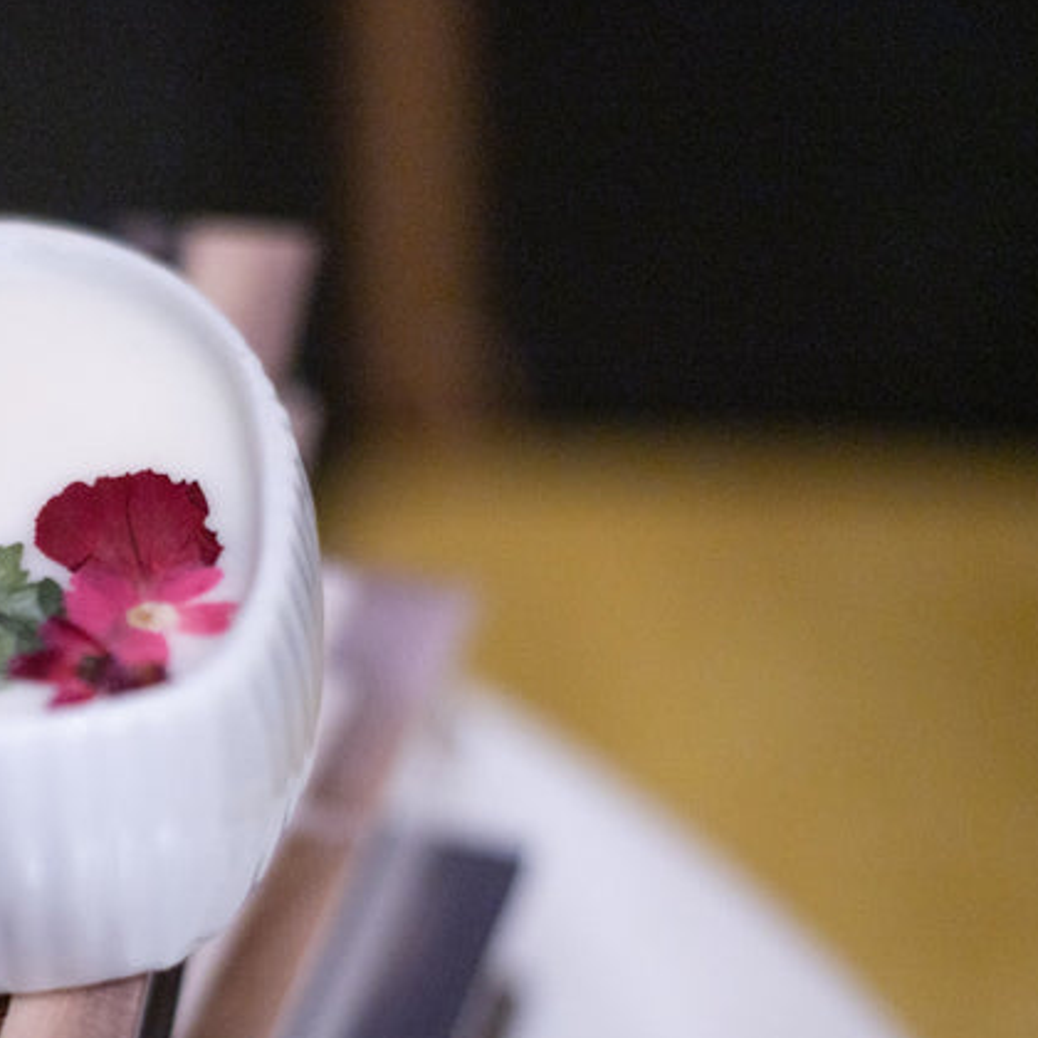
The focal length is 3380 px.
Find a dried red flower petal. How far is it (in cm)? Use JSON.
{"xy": [129, 525], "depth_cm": 35.2}
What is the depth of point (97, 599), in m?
0.35
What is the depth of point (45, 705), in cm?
33.9
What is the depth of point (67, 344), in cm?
38.3
